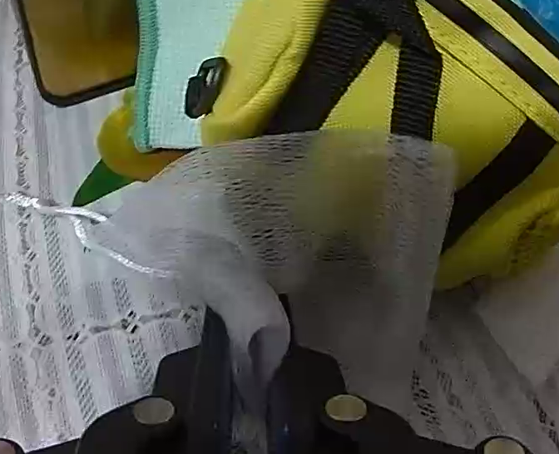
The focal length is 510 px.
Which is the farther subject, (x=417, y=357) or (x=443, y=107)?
(x=417, y=357)

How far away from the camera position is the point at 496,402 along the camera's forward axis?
12.5 cm

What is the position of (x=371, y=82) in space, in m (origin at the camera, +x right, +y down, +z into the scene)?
(0.021, -0.032, 0.109)

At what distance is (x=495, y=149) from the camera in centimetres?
11.0

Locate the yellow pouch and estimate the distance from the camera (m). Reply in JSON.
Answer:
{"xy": [427, 102], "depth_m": 0.108}

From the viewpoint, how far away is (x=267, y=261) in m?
0.114

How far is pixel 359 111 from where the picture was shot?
11.2 cm

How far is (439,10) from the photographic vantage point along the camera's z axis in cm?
10.1

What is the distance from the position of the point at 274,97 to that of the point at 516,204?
0.206 feet

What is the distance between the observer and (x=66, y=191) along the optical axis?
148mm

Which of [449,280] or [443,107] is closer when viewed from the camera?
[443,107]

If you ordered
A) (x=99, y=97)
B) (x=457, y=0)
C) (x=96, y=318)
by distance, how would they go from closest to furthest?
(x=457, y=0) → (x=96, y=318) → (x=99, y=97)

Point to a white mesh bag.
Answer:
(303, 219)

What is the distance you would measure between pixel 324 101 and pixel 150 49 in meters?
0.060

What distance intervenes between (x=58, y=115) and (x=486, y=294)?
0.505 feet

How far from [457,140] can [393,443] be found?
69 millimetres

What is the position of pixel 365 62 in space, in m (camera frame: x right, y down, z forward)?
(0.019, -0.036, 0.107)

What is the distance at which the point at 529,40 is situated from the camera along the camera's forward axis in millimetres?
101

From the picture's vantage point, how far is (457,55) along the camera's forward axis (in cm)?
10.3
